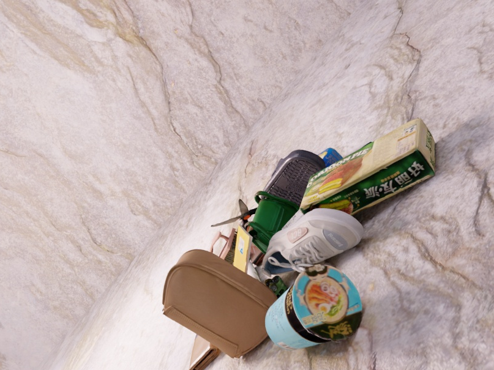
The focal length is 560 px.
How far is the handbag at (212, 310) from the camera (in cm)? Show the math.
Opposite edges: (167, 274), (267, 337)
True size across the line of sight ≈ 21.0 cm
Apparent size = √((267 − 167)² + (337 − 274)²) = 118 px
Depth = focal length × true size ÷ apparent size = 560 × 21.0 ÷ 118 = 99.7 cm
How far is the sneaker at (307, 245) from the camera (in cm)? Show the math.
Opposite edges: (263, 258), (363, 228)
True size across the line of sight ≈ 18.2 cm
Apparent size = √((363 − 263)² + (258 − 228)²) = 104 px
Depth = focal length × true size ÷ apparent size = 560 × 18.2 ÷ 104 = 98.0 cm
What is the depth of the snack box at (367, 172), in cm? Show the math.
Opposite edges: (300, 208), (434, 141)
True size across the line of sight ≈ 26.2 cm
Apparent size = √((434 − 300)² + (208 − 141)²) = 150 px
Depth = focal length × true size ÷ apparent size = 560 × 26.2 ÷ 150 = 97.8 cm
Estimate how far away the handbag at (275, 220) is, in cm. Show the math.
Opposite edges: (293, 202), (258, 248)
True size across the line of sight ≈ 12.3 cm
Apparent size = √((293 − 258)² + (248 − 202)²) = 58 px
Depth = focal length × true size ÷ apparent size = 560 × 12.3 ÷ 58 = 118.8 cm
